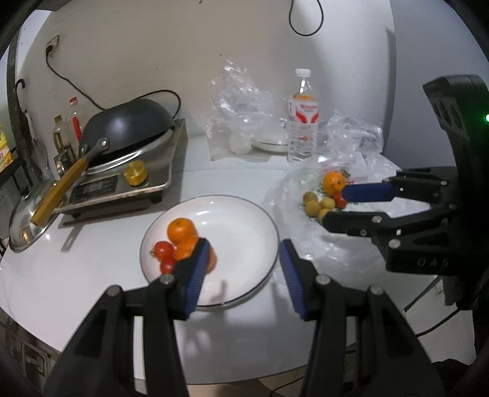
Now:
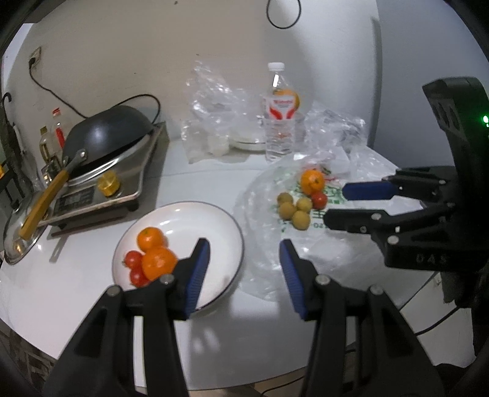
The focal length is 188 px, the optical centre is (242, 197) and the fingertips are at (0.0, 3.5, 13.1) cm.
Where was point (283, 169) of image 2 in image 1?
[307, 170]
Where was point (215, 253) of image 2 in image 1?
[246, 246]
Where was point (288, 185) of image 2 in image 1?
[312, 186]
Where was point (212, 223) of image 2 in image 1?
[245, 217]
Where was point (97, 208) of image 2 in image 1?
[122, 197]
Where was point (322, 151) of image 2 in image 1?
[344, 155]
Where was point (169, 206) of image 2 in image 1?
[200, 199]
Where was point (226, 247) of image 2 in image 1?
[259, 240]
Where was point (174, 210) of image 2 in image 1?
[206, 202]
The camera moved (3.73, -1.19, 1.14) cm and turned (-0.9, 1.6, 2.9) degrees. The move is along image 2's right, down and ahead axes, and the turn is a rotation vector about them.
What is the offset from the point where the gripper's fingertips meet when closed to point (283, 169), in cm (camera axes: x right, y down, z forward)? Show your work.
Same point in image 1: (307, 170)
Lens distortion: too large to triangulate
Estimated depth ≈ 32.8 cm
Right of the camera ≈ 7.3 cm
Down from the camera ≈ -5.1 cm
From the fingertips = (right, down, depth) - fingertips = (7.3, -5.1, 32.8) - (0.0, 3.5, 13.1) = (7.3, -8.6, 19.7) cm
Between the fingers? no
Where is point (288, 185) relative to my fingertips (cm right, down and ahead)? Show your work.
Same point in image 1: (312, 186)
Lens distortion: too large to triangulate
Estimated depth ≈ 32.5 cm
Right of the camera ≈ 8.1 cm
Down from the camera ≈ -2.1 cm
From the fingertips = (right, down, depth) - fingertips = (8.1, -2.1, 32.5) - (0.0, 3.5, 13.1) = (8.1, -5.6, 19.4) cm
Between the fingers? no
